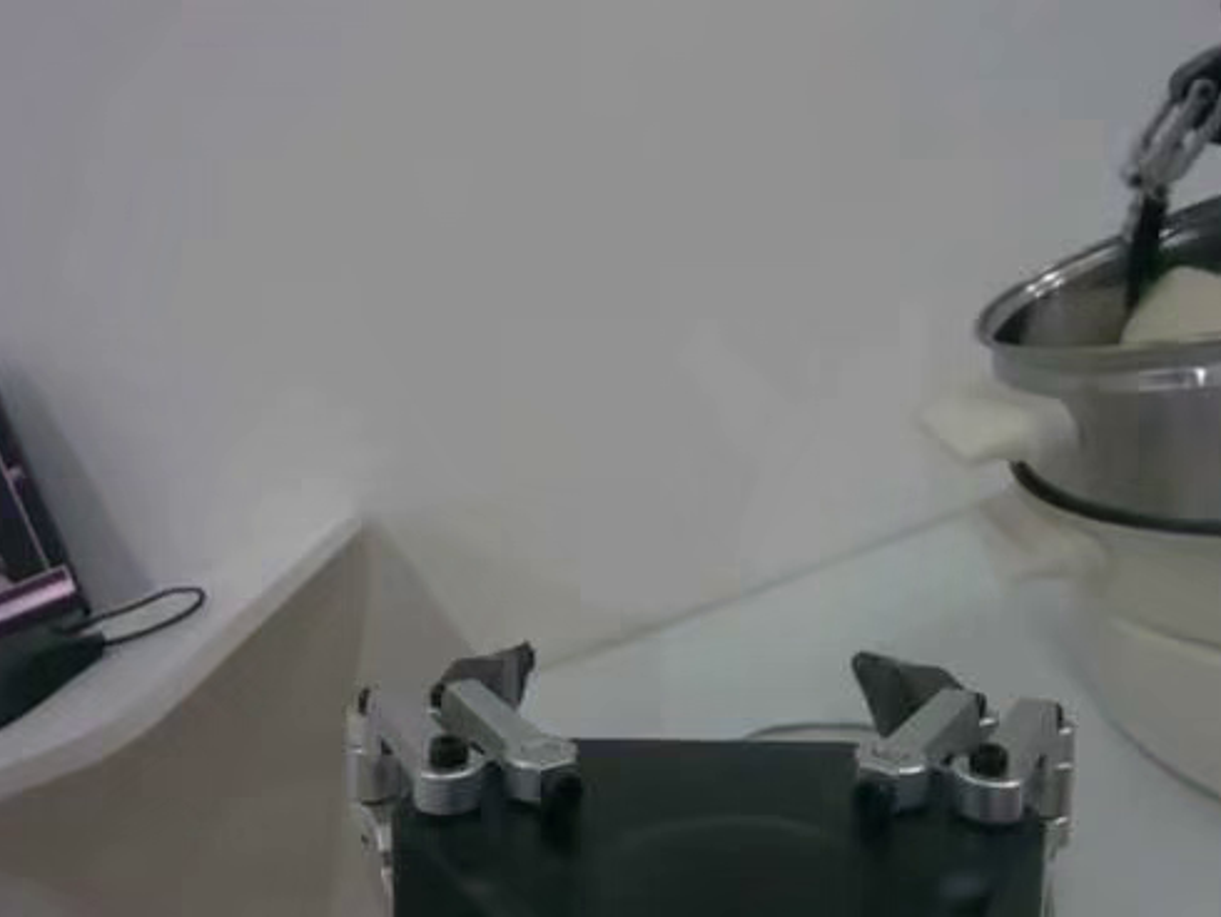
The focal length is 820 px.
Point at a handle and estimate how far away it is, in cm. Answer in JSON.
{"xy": [995, 424], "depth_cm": 34.9}
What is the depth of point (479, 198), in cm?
65.4
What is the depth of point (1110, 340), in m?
0.451
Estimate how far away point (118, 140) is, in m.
0.647
